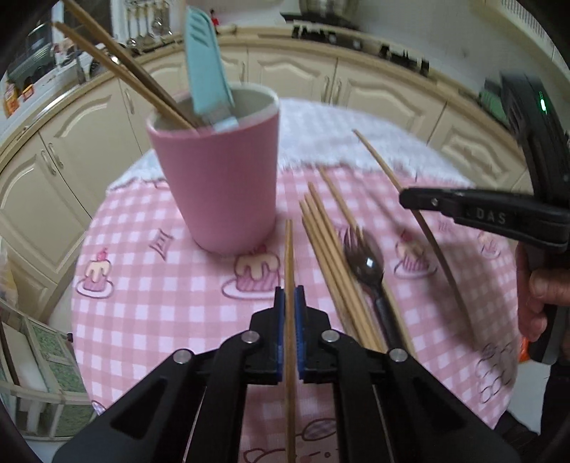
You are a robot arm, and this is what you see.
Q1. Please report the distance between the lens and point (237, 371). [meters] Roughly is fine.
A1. about 0.06 meters

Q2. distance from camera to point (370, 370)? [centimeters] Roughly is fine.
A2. about 7 centimeters

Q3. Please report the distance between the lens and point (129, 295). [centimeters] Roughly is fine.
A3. about 14 centimeters

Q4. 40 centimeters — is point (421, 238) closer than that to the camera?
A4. yes

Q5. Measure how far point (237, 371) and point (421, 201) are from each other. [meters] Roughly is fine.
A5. about 0.17 meters

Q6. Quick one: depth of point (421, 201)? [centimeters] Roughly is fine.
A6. about 15 centimeters

